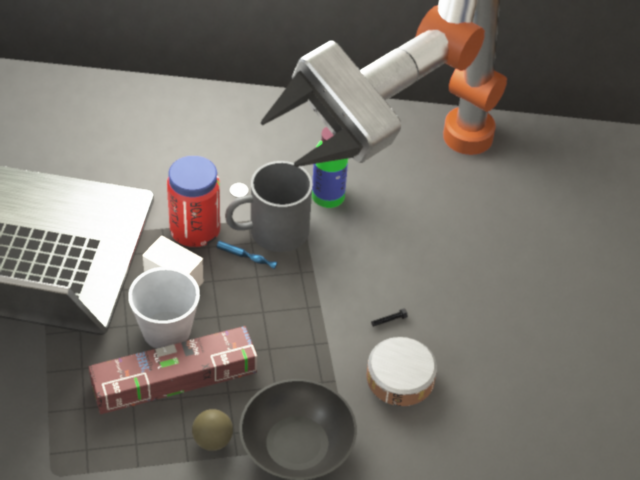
The range from the camera to the ball is 1.54 m.
Measured from the camera, the bowl is 1.59 m away.
Edge to edge, the ball spans 0.05 m.
The cup seen at x=164, y=303 is at a depth of 1.69 m.
